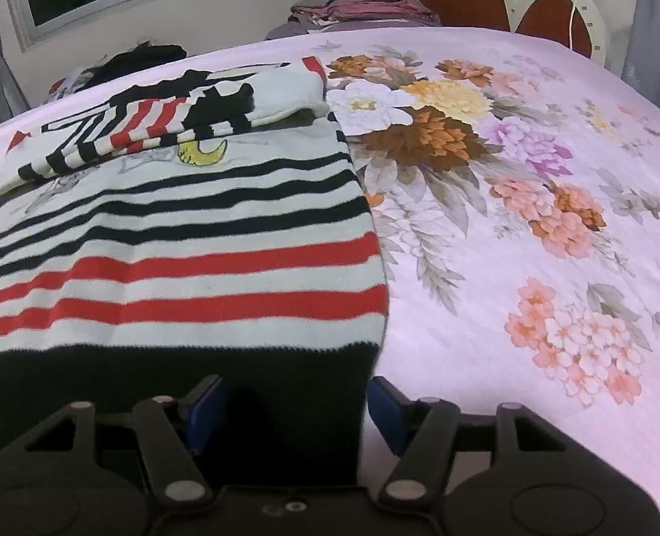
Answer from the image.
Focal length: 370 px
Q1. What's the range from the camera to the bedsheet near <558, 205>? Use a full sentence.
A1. Looking through the camera, the bedsheet near <558, 205> is about 10.5 inches away.

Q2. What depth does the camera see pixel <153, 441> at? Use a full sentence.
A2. Along the camera's viewing axis, pixel <153, 441> is 2.6 inches out.

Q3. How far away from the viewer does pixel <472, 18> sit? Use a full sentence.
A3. In camera coordinates, pixel <472, 18> has a depth of 43.5 inches.

